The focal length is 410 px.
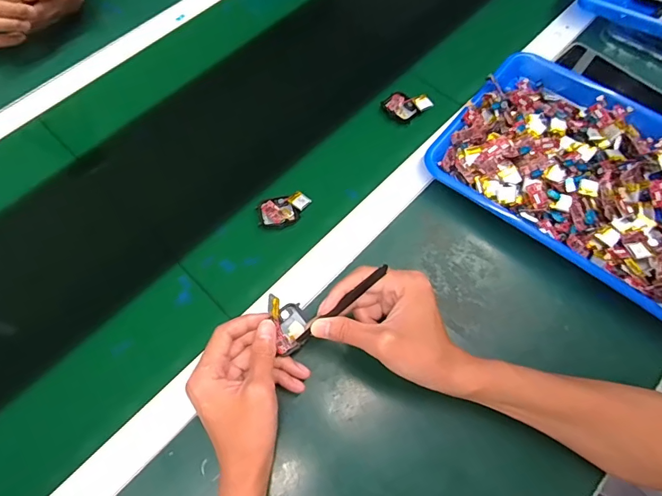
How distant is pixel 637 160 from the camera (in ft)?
1.65

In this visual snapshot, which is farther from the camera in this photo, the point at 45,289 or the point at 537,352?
the point at 45,289

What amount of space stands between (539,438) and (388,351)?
0.17m

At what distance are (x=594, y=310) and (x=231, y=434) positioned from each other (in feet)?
1.23

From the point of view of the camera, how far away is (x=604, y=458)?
37.0cm

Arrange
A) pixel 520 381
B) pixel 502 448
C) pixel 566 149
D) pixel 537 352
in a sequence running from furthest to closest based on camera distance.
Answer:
pixel 566 149 → pixel 537 352 → pixel 502 448 → pixel 520 381

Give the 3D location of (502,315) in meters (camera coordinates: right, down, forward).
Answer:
(0.176, 0.070, 0.447)

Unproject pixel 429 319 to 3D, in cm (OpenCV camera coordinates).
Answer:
(7.9, 5.8, 34.6)

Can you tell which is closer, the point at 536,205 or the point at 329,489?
the point at 329,489

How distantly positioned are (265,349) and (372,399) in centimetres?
11.6

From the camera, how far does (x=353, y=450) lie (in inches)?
14.80

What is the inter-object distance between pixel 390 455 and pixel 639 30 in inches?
25.73

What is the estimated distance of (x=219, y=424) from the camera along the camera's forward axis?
1.038 ft

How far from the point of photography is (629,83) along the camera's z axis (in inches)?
23.30

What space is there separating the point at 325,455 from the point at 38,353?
25.32 inches

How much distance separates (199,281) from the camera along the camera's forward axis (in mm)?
438

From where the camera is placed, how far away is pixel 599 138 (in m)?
0.52

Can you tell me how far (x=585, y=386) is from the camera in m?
0.37

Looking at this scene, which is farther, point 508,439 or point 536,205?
point 536,205

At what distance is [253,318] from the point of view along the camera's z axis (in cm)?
37.0

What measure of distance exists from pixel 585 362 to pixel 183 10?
0.70m

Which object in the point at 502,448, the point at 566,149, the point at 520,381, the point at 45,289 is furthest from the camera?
the point at 45,289

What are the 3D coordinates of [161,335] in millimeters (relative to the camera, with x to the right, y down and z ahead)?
(-178, 91, 416)
